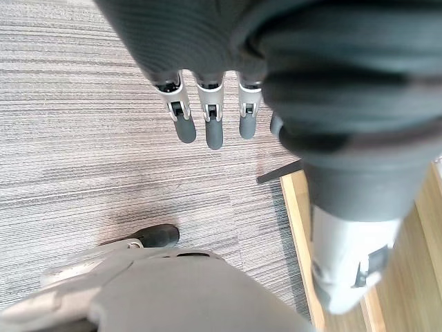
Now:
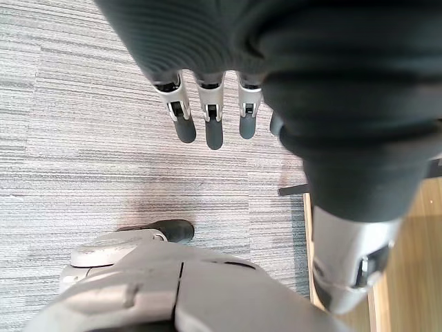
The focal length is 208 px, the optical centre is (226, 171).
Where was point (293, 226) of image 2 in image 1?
[276, 211]
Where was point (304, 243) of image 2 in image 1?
[288, 225]
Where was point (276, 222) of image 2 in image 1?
[259, 209]
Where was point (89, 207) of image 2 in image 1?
[64, 228]
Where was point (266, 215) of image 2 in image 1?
[249, 204]
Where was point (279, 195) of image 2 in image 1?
[258, 183]
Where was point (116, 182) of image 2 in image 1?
[88, 197]
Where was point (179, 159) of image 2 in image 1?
[151, 164]
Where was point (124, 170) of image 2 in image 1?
[95, 184]
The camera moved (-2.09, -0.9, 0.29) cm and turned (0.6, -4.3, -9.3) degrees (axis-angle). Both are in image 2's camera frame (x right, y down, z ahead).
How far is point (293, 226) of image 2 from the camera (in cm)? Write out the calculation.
In image 1: (276, 211)
Lens distortion: small
Without the rotation = (276, 211) rotated by (-0.6, 4.3, 9.3) degrees = (285, 223)
Disparity in x = 285 − 293 = -8 px, too small to triangulate
Depth by eye ≈ 62.3 cm
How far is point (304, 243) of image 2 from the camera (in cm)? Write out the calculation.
In image 1: (288, 225)
Lens distortion: small
Without the rotation = (288, 225) rotated by (-0.6, 4.3, 9.3) degrees = (295, 240)
Disparity in x = 295 − 304 = -9 px, too small to triangulate
Depth by eye ≈ 62.6 cm
